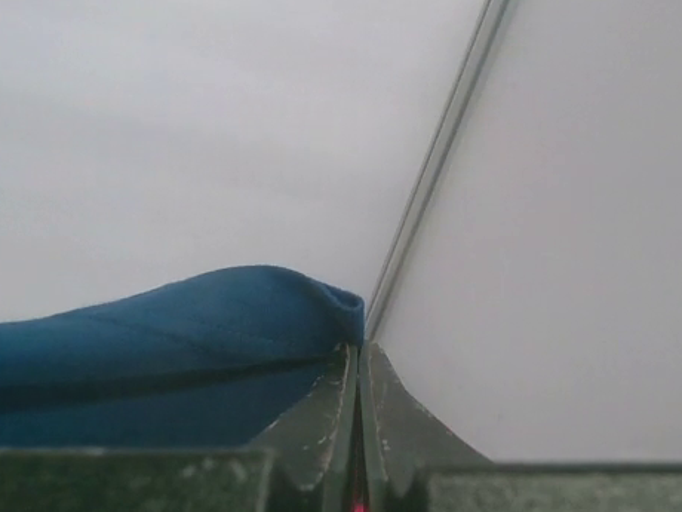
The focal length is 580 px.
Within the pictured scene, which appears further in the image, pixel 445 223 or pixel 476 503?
pixel 445 223

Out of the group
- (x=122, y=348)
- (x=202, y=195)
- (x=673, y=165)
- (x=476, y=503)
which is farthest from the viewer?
(x=202, y=195)

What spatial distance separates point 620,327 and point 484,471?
0.470m

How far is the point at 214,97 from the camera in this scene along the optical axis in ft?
2.493

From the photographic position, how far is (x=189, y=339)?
139 mm

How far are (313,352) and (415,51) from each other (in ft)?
2.261

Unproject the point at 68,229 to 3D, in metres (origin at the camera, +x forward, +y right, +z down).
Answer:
(0.824, -0.381, -0.037)

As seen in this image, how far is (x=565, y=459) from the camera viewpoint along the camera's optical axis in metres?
0.474

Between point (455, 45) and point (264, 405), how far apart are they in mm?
714

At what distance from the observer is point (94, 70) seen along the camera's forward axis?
2.379 feet

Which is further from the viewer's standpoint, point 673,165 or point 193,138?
point 193,138

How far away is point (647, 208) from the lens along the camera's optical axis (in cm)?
44.5

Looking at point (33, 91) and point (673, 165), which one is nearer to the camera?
point (673, 165)

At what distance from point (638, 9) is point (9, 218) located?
789 millimetres

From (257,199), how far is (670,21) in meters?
0.549

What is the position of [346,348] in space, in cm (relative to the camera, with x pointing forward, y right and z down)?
(13.4, 0.1, 2.1)

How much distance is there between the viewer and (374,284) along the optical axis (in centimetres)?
94.1

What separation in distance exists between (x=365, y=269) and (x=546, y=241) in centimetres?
39.9

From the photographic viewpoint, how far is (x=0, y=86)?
72.0cm

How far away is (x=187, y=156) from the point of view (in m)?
0.795

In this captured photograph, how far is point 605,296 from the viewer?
46.9 cm

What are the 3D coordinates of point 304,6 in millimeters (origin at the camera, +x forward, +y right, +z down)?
(719, -44, -301)

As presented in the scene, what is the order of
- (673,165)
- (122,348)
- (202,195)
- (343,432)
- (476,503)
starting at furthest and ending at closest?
(202,195) > (673,165) > (122,348) > (343,432) > (476,503)
